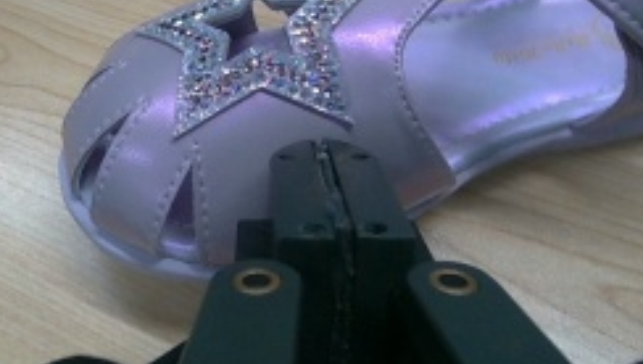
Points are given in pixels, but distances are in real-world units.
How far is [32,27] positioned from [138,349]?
0.107 meters

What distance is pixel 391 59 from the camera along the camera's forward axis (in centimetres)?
11.9

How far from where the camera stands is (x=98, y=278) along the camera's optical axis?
0.441 feet

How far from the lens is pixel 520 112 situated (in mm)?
146

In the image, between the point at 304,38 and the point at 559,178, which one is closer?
the point at 304,38

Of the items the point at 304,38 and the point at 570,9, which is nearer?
the point at 304,38

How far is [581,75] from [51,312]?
14.2 cm

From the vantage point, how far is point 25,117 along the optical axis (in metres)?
0.153

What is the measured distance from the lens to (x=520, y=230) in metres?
0.150

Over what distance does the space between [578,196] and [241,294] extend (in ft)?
0.387

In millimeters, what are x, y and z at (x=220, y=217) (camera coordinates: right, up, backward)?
(-17, -6, -95)

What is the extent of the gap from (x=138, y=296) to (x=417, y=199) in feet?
0.223

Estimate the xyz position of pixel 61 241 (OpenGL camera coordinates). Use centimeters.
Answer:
(-6.4, -1.5, -13.7)

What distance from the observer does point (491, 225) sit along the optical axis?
15.0 centimetres

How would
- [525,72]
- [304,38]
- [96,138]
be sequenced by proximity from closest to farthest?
[96,138] < [304,38] < [525,72]

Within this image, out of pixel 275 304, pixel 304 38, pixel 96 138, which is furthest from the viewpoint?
pixel 304 38

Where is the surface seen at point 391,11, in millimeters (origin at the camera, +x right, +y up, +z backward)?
(14, 36, -120)

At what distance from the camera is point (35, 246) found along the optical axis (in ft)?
0.446

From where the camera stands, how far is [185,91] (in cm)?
10.8

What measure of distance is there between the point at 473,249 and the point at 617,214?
41 mm

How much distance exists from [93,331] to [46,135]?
0.057m

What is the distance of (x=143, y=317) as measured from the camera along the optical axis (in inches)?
5.16

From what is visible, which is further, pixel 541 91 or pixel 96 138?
pixel 541 91
